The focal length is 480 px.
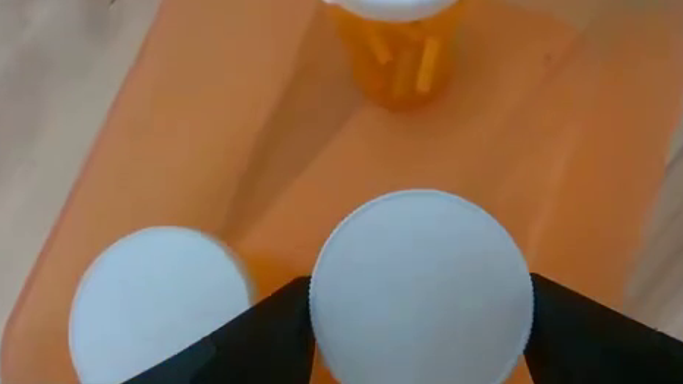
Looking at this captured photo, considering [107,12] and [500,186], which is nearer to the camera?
[500,186]

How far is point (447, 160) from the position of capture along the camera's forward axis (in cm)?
17.6

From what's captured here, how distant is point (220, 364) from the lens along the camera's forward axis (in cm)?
6.5

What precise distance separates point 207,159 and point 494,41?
0.12m

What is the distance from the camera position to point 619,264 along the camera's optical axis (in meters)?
0.16

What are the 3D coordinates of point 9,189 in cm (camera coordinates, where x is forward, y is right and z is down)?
(20.7, -13.9, -0.1)

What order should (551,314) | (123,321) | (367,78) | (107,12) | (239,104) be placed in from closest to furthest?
(551,314) < (123,321) < (367,78) < (239,104) < (107,12)

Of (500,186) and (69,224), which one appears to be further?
(69,224)

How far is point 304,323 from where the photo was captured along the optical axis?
9.0 centimetres

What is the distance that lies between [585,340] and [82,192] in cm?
19.2

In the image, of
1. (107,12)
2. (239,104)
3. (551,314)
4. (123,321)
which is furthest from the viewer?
(107,12)

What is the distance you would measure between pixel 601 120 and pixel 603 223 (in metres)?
0.04

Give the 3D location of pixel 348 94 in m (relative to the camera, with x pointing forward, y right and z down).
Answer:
(0.187, 0.003, -0.038)

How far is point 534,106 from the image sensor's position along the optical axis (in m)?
0.17

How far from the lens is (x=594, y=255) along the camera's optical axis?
0.530ft

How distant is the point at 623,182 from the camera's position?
0.540 feet

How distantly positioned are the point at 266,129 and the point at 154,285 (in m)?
0.09

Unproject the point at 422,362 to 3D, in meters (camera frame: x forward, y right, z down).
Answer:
(0.090, 0.016, 0.033)

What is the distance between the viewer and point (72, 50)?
214mm

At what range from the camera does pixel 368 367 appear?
91 mm

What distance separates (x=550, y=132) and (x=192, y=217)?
14.0 centimetres

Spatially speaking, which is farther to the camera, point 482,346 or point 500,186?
point 500,186

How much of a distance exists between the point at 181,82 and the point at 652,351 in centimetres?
18.8
